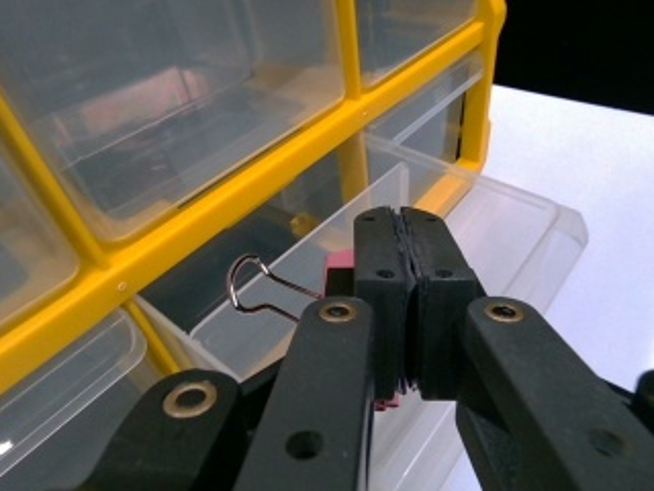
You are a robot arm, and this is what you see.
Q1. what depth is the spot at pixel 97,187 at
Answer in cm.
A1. Looks like 12.4 cm.

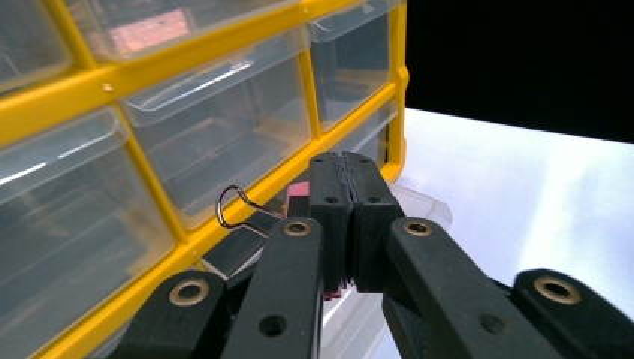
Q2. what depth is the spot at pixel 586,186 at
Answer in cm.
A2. Looks like 34.6 cm.

